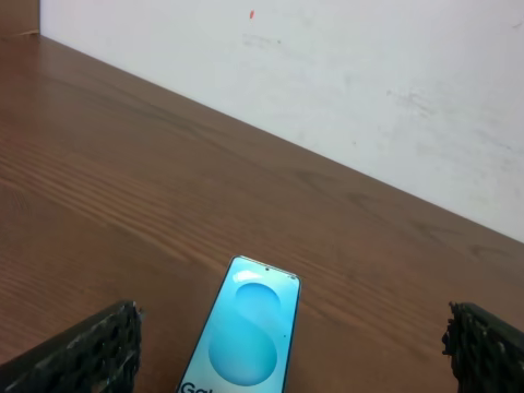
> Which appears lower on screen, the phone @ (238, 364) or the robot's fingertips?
The phone @ (238, 364) is lower in the image.
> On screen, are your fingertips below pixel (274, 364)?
No.
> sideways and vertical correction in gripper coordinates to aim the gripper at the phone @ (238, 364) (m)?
The alignment correction needed for the phone @ (238, 364) in the gripper's own frame is 0.038 meters left and 0.143 meters down.
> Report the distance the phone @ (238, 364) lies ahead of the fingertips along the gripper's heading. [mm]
Along the tool axis, the phone @ (238, 364) sits beyond the tool tip by 101 millimeters.
